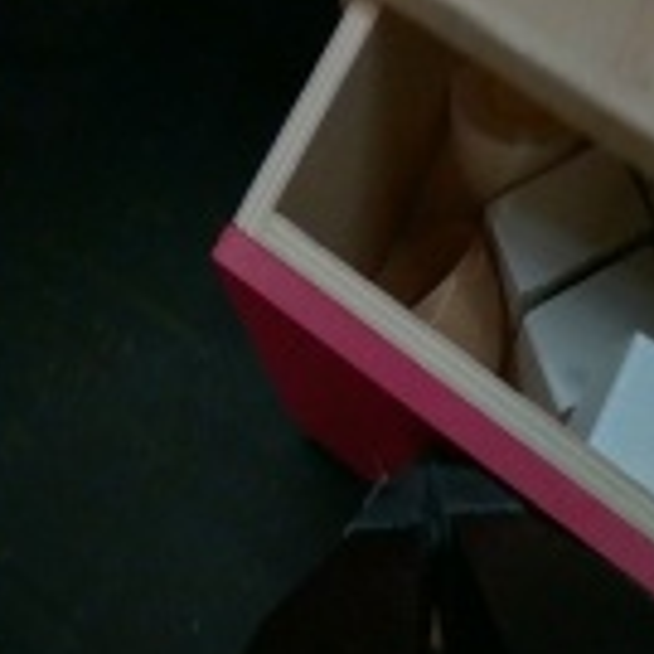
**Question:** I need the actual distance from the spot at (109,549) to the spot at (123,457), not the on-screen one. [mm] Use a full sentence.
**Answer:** The real-world distance between the spot at (109,549) and the spot at (123,457) is approximately 21 mm.

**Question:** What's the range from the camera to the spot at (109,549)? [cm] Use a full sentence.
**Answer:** The estimated depth of the spot at (109,549) from the camera is 22.6 cm.

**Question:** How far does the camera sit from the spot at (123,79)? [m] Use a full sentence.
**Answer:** Along the camera's viewing axis, the spot at (123,79) is 0.273 m out.

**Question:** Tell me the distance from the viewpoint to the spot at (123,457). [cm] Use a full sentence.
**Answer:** The distance from the camera to the spot at (123,457) is 23.3 cm.

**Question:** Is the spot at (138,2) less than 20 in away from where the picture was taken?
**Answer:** Yep.

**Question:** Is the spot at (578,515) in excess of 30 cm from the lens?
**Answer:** Nope.

